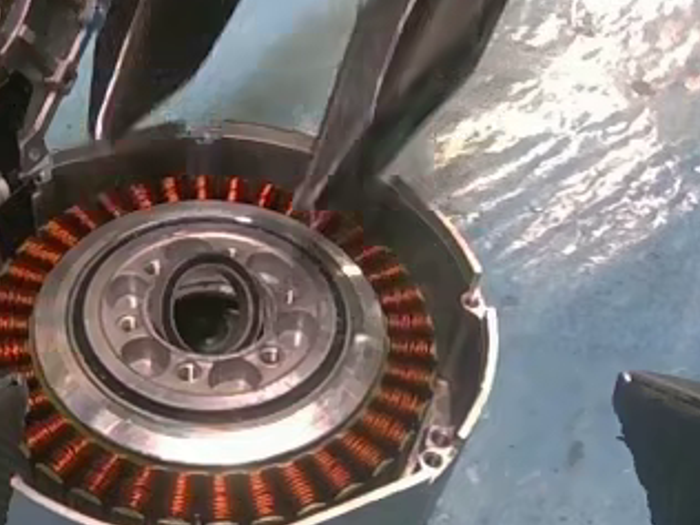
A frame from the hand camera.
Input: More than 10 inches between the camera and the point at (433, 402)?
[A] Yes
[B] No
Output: [B]
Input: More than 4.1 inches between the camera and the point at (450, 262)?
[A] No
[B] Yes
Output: [B]
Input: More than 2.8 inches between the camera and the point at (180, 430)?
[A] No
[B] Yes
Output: [B]
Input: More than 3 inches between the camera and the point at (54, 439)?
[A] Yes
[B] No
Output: [A]
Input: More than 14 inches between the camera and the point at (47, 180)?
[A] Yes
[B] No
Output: [B]
